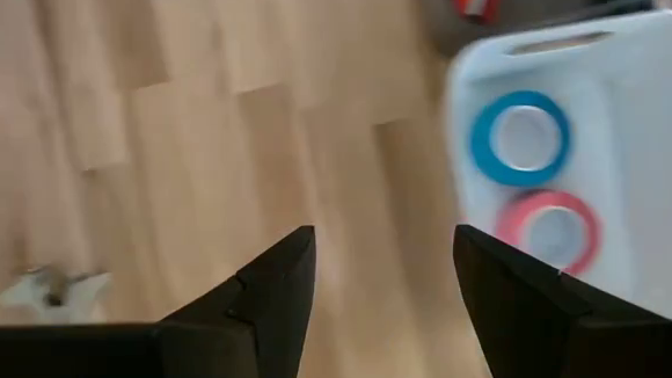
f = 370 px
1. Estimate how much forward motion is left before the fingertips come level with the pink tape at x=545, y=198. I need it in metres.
0.128
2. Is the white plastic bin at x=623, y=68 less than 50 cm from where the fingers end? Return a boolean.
True
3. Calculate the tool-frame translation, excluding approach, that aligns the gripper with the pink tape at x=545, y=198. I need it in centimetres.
11.5 right / 4.4 down
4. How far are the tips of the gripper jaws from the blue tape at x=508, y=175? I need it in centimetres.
16.6
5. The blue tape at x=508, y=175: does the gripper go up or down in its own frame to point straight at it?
down
